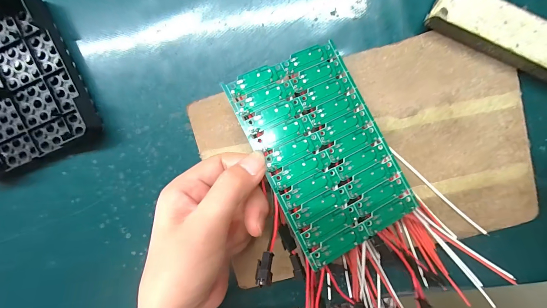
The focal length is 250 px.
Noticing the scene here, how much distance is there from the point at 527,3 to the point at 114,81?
331 mm

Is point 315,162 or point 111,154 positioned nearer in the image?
point 315,162

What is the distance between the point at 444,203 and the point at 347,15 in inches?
6.78

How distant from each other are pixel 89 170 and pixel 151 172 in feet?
0.17

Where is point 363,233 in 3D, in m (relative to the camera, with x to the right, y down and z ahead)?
(0.062, 0.055, 0.174)

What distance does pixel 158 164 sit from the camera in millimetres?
214

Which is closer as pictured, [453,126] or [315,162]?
[315,162]

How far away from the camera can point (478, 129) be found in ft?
0.67

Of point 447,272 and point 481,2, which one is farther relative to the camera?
point 447,272

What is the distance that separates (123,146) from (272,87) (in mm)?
136

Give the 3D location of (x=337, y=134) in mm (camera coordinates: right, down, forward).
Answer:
(46, -14, 182)

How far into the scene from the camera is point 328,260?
167mm

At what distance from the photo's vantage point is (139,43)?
204 millimetres

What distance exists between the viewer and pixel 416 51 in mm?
198

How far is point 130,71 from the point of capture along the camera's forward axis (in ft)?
0.68

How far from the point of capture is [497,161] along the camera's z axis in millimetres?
206

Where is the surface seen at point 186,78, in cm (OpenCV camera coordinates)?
(-7.1, -6.2, 20.6)

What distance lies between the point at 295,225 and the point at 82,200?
185 millimetres

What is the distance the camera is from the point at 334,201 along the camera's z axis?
17.5 centimetres

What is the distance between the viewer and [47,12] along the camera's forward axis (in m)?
0.20

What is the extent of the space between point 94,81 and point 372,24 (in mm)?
233
